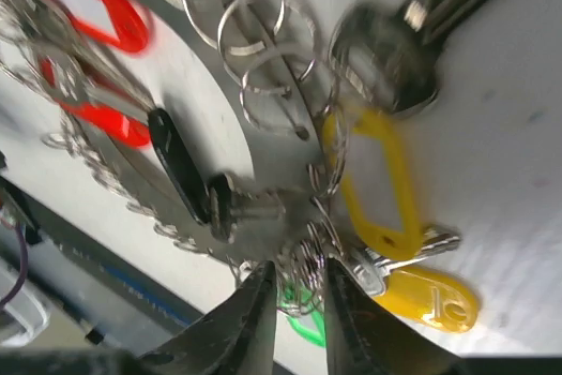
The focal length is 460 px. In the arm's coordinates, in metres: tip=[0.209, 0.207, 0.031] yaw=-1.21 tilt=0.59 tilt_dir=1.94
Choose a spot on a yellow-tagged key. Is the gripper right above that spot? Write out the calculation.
Yellow-tagged key: at (430, 299)
Going straight down, the gripper lands at: (314, 249)
Gap right in the picture ≈ 0.040 m
Gap up in the picture ≈ 0.001 m
Picture right, in the arm's axes = (cos(yaw), sin(yaw)) = (cos(-1.21), sin(-1.21)) = (0.353, -0.936)
Picture up, in the arm's axes = (-sin(yaw), cos(yaw)) = (0.936, 0.353)
Move = gap right × picture right + gap up × picture up = 0.040 × (0.353, -0.936) + 0.001 × (0.936, 0.353) = (0.015, -0.037) m
Target = tip + move = (0.209, 0.207) + (0.015, -0.037) = (0.224, 0.170) m
Distance to move = √(0.015² + (-0.037)²) = 0.040 m
Lined up (within 0.02 m)? 0.040 ≥ 0.02, so no
